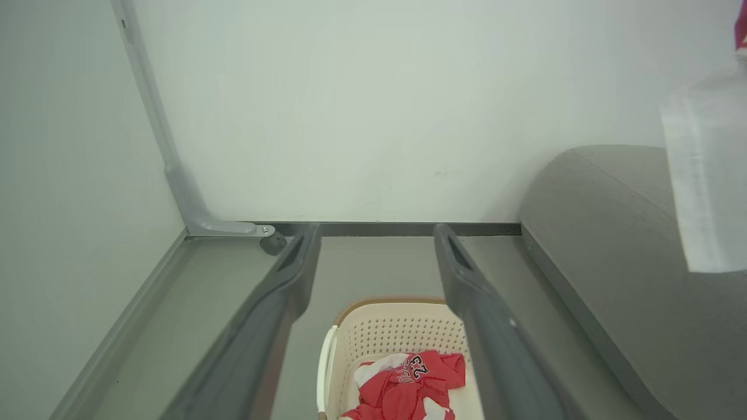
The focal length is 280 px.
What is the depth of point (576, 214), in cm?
55.2
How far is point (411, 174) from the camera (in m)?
0.695
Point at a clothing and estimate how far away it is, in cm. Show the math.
Position in the image: (405, 382)
Endpoints: (358, 385), (464, 385)
Apparent span = 464 − 358 = 106 px
Real span ≈ 18.3 cm
Distance from the camera = focal length × real span / apparent span = 280 × 18.3 / 106 = 48.3 cm
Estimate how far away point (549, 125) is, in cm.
64.0
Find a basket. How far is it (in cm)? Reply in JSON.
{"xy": [382, 327], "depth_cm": 48.6}
